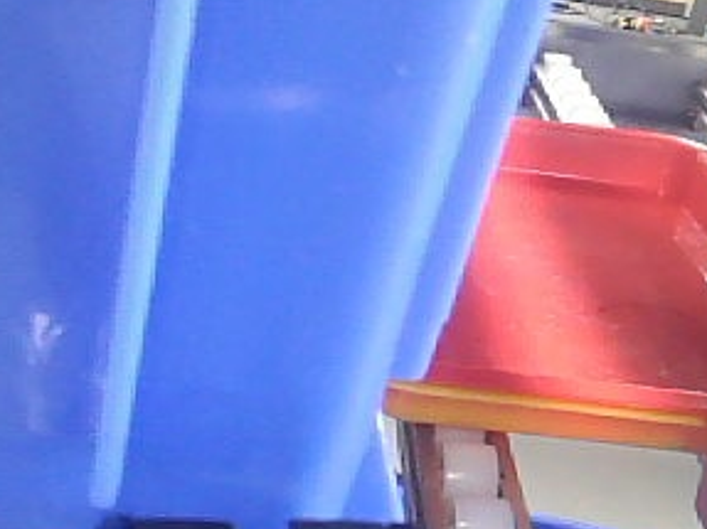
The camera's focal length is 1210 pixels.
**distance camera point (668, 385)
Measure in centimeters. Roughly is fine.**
56 cm

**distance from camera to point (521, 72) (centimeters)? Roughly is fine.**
19 cm

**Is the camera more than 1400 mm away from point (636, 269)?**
no

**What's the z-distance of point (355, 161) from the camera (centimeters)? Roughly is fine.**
18 cm

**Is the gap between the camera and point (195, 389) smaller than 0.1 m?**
no

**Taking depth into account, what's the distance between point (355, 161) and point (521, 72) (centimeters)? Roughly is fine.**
3 cm

